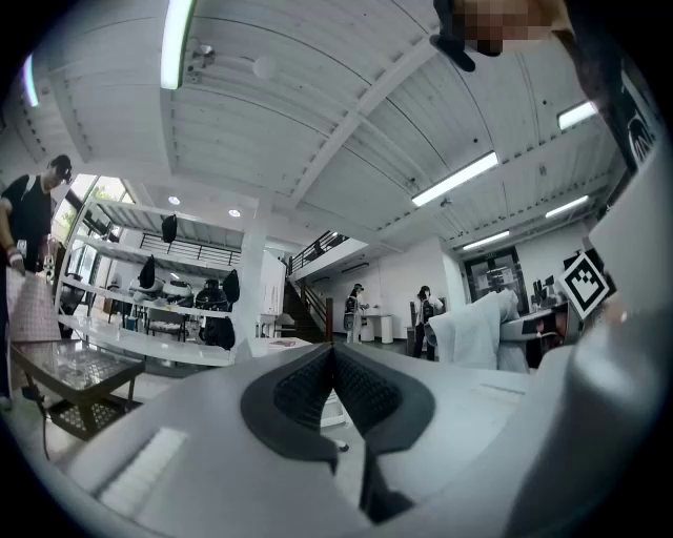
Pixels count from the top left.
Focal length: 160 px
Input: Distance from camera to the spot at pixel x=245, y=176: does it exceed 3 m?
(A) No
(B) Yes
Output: (A) No
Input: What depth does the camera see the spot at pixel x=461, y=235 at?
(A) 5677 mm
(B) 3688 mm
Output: (B) 3688 mm
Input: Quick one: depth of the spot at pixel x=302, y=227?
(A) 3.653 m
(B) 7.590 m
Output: (B) 7.590 m
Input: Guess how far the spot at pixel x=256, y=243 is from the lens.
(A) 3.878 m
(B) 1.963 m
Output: (B) 1.963 m
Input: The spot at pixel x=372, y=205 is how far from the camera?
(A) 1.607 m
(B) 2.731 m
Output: (B) 2.731 m
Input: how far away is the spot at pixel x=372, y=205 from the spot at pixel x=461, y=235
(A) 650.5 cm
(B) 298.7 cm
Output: (B) 298.7 cm
